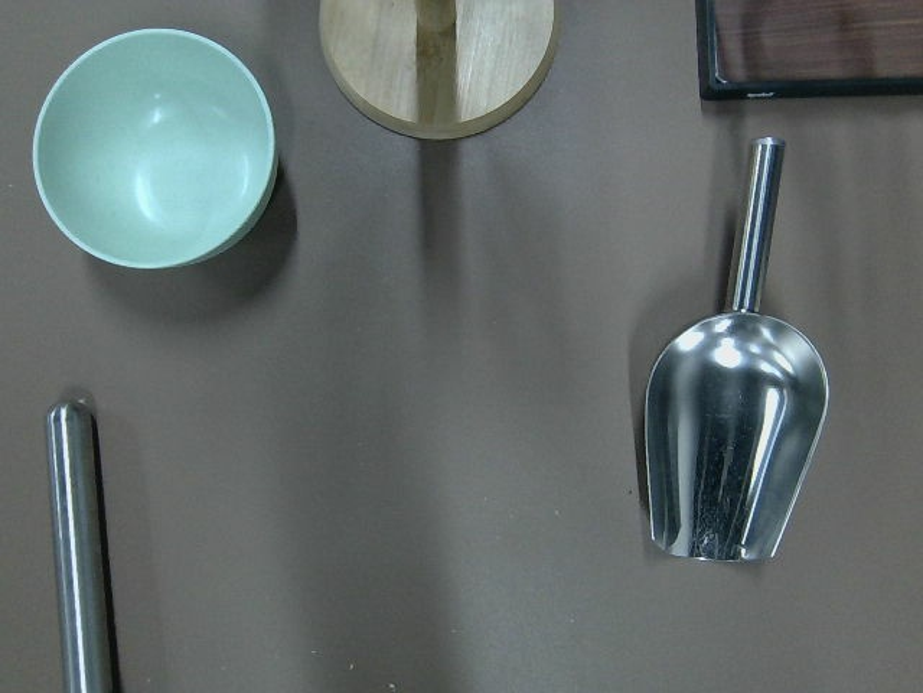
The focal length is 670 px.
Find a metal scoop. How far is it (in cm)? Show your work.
Location: (736, 410)
Opposite edges: (665, 348), (814, 348)
Size in pixels = 814 - 665 = 149 px
True size ≈ 7.6 cm
Distance from the camera = focal length * true size / size in pixels = 670 * 7.6 / 149 = 34.2 cm
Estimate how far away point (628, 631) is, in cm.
39.2
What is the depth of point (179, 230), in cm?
40.8
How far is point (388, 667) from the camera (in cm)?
39.5
